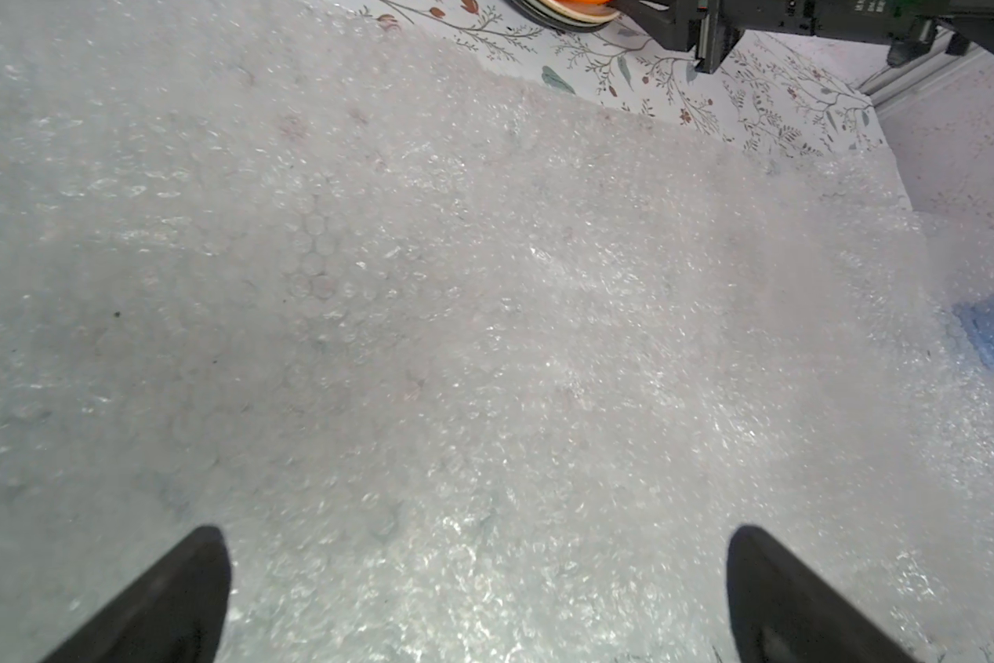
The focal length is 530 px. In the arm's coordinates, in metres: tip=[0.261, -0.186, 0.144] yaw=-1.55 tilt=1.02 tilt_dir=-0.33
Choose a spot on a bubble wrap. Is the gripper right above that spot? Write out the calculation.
Bubble wrap: at (420, 279)
Going straight down, the gripper lands at: (317, 545)
Error right in the picture ≈ 0.034 m
Error up in the picture ≈ 0.110 m
Picture right, in the arm's axes = (cos(yaw), sin(yaw)) = (cos(-1.55), sin(-1.55)) = (0.021, -1.000)
Picture up, in the arm's axes = (-sin(yaw), cos(yaw)) = (1.000, 0.021)
Move = error right * picture right + error up * picture up = 0.034 * (0.021, -1.000) + 0.110 * (1.000, 0.021) = (0.111, -0.032) m
Goal = tip + move = (0.261, -0.186) + (0.111, -0.032) = (0.372, -0.218) m
Distance to move = sqrt(0.111^2 + (-0.032)^2) = 0.116 m
Lined up (within 0.02 m)? 0.116 >= 0.02, so no
